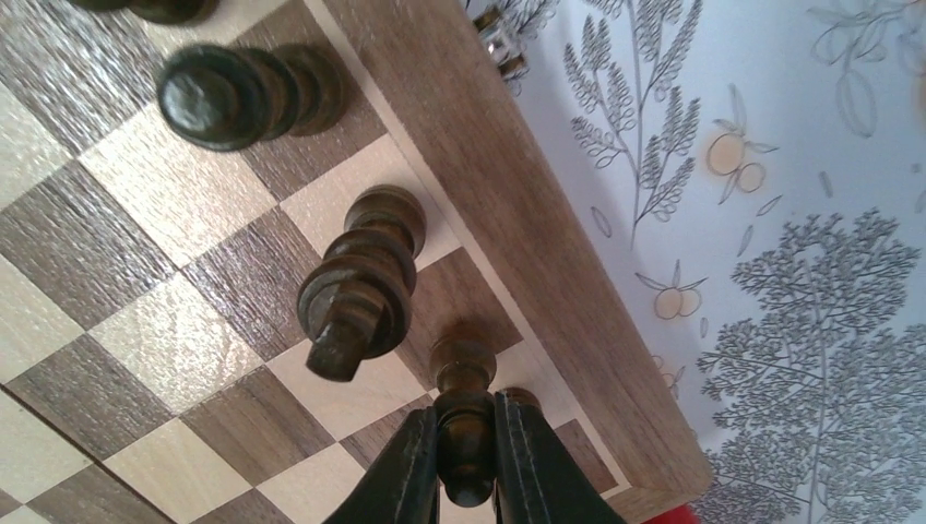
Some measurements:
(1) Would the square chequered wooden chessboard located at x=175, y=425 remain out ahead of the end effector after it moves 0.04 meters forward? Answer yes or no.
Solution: no
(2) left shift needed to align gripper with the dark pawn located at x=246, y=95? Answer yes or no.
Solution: yes
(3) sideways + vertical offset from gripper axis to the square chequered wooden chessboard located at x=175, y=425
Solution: left 8.1 centimeters and down 2.1 centimeters
